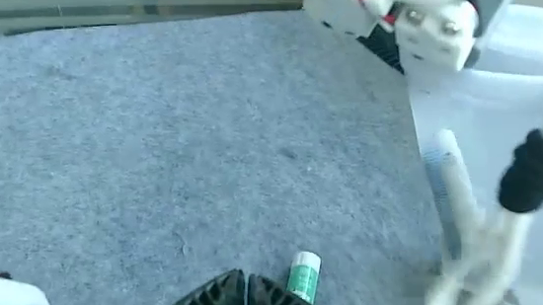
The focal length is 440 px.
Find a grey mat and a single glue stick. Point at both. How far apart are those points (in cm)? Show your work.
Grey mat: pixel (149, 157), depth: about 37.4 cm
Single glue stick: pixel (303, 275), depth: about 29.0 cm
Difference across the image: about 15.1 cm
Depth difference = 37.4 - 29.0 = 8.4 cm
Total distance = sqrt(difference across the image^2 + depth difference^2) = sqrt(15.1^2 + 8.4^2) = 17.3 cm
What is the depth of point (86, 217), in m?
0.33
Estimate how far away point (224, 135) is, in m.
0.40
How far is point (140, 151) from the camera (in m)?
0.38
